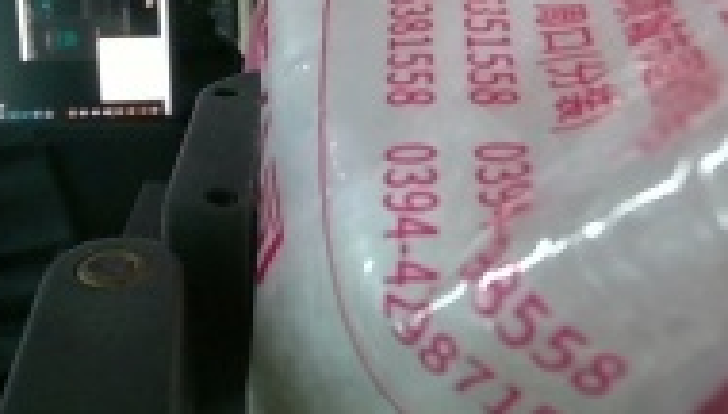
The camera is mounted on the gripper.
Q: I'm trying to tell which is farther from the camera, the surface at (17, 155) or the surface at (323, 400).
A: The surface at (17, 155)
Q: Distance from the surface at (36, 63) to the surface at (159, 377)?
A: 80.9 inches
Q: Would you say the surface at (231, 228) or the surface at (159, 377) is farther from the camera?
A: The surface at (231, 228)
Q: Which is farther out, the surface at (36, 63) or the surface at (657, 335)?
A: The surface at (36, 63)
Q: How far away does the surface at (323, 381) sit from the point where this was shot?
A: 3.1 inches
